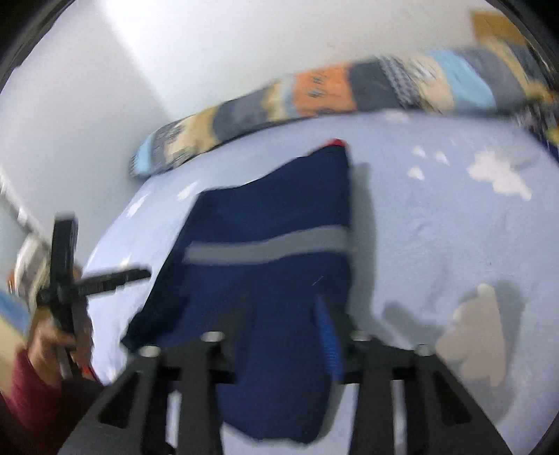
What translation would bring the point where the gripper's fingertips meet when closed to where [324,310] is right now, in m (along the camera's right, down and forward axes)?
(0.019, -0.003, -0.031)

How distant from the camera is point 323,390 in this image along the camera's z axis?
133 millimetres

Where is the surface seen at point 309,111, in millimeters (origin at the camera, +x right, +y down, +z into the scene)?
(76, -369, 538)

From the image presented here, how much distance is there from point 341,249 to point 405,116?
1.471 ft

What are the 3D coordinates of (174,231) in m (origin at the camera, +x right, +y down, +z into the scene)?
(-0.236, -0.019, 0.426)

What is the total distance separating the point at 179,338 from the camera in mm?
214

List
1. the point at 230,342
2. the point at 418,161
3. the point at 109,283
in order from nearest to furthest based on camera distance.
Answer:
1. the point at 230,342
2. the point at 109,283
3. the point at 418,161

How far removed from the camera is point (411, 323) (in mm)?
158

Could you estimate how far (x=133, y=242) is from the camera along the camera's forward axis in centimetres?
50.9

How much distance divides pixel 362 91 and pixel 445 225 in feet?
1.43

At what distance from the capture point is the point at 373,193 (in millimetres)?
277

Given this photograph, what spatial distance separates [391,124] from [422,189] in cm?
25.5

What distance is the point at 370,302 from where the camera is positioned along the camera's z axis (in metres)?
0.19

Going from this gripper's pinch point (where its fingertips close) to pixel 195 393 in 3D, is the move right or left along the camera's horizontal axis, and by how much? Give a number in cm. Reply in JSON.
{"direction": "left", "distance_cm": 2.7}

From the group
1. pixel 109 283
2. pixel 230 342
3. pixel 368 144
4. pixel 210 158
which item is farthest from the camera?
pixel 210 158

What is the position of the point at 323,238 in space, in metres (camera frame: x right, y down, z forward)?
(0.038, -0.002, 0.202)

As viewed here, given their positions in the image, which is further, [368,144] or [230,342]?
[368,144]

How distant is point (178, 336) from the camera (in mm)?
218

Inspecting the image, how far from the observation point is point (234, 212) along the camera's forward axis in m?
0.29

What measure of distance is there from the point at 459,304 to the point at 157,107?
5.197ft

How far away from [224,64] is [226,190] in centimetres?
102.9

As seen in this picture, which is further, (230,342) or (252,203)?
(252,203)

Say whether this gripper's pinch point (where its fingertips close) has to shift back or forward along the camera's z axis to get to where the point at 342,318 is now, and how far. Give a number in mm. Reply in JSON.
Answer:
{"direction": "back", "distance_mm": 40}

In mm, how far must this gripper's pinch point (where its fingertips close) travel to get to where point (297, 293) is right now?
55

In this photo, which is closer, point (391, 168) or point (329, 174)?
point (329, 174)

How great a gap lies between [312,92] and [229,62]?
0.74 meters

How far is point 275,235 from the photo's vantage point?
0.23 meters
